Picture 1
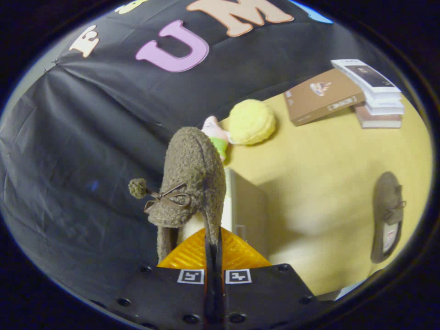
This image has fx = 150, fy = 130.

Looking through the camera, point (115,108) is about 64.6 cm away.
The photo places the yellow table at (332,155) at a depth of 31.2 cm.
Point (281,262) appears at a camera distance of 25.8 cm.
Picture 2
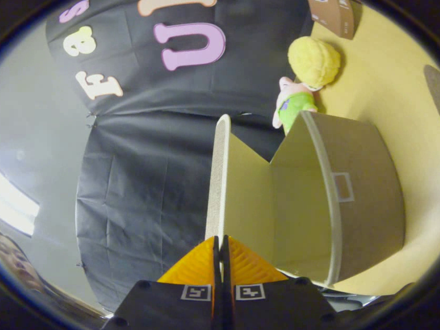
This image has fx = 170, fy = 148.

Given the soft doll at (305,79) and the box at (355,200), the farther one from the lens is the soft doll.
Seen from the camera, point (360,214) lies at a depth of 13.3 cm.
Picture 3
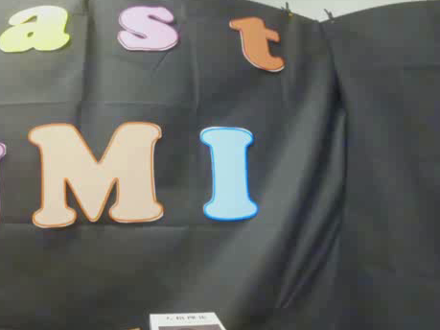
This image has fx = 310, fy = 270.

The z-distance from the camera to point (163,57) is 91.1 cm.
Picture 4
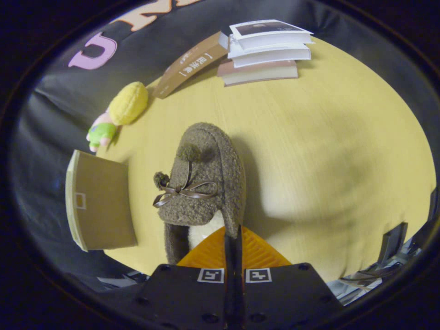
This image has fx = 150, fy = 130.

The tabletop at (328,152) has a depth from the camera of 17.6 cm.
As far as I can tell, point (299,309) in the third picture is 92.9 cm from the camera.
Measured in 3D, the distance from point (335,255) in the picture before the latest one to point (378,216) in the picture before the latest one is 21.9 cm.
